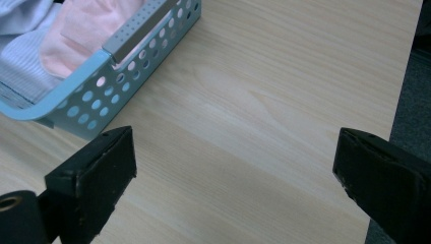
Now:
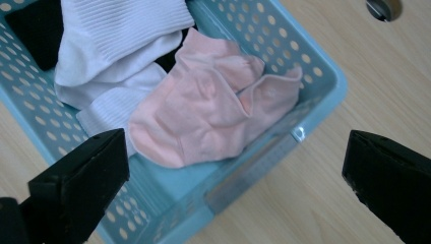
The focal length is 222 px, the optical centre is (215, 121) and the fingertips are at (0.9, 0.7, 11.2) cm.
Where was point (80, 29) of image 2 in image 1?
out of view
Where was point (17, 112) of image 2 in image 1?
out of view
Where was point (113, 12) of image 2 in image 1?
out of view
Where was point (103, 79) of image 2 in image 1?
[8, 31]
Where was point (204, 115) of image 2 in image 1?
[110, 26]
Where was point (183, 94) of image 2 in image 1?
[82, 8]
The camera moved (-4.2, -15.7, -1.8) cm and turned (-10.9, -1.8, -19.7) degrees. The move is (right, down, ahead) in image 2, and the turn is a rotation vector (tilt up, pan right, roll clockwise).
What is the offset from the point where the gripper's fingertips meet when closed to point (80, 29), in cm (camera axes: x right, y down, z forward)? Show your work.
Match in image 1: out of view, so can't triangulate
Estimated depth ≈ 19.9 cm
Right of the camera = (x − centre x) × depth ÷ focal length = (80 − 215) × 19.9 ÷ 222 = -12.1 cm
Down from the camera = (y − centre y) × depth ÷ focal length = (29 − 121) × 19.9 ÷ 222 = -8.2 cm
Offset = (right, down, depth) − fingertips = (-12.1, -8.2, 19.9) − (0.9, 0.7, 11.2) = (-13.0, -8.9, 8.7) cm
If I closed now, would that point be between the fingertips? no
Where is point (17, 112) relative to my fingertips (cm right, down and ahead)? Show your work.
Match in image 1: out of view, so can't triangulate
Estimated depth ≈ 15.1 cm
Right of the camera ≈ -13.6 cm
Down from the camera ≈ -0.7 cm
Offset = (right, down, depth) − fingertips = (-13.6, -0.7, 15.1) − (0.9, 0.7, 11.2) = (-14.5, -1.4, 3.9) cm
If I closed now, would that point be between the fingertips? no
